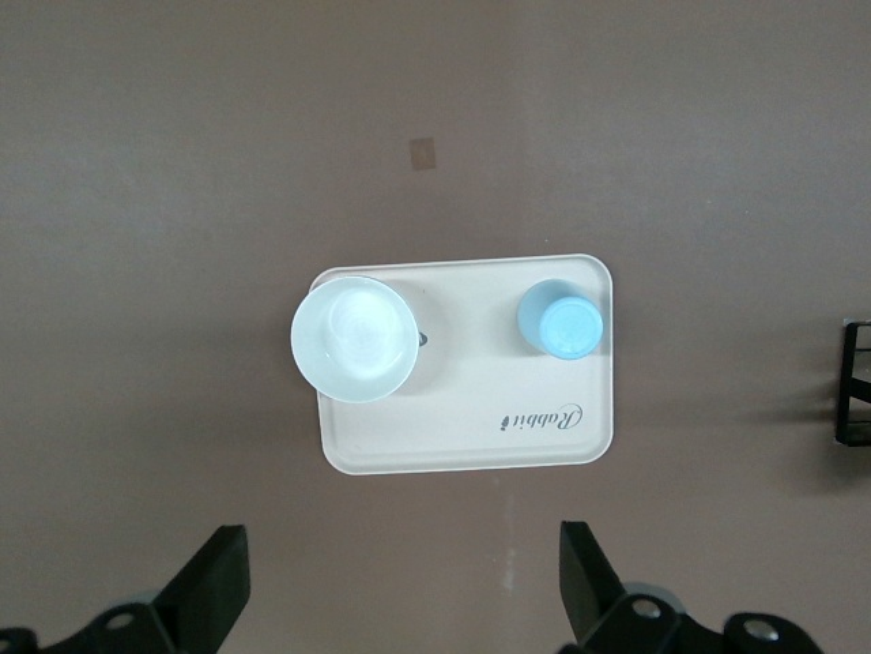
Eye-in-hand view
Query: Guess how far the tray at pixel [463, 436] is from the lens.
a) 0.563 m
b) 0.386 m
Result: a) 0.563 m
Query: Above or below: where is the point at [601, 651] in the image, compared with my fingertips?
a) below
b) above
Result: a) below
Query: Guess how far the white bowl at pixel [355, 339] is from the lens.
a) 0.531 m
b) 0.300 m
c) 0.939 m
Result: a) 0.531 m
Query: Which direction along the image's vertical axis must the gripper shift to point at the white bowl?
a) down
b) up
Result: b) up
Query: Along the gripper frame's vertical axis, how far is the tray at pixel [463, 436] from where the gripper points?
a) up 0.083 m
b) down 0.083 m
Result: b) down 0.083 m
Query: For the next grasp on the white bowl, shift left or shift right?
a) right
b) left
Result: b) left
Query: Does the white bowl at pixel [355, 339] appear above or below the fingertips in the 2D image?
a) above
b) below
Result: a) above
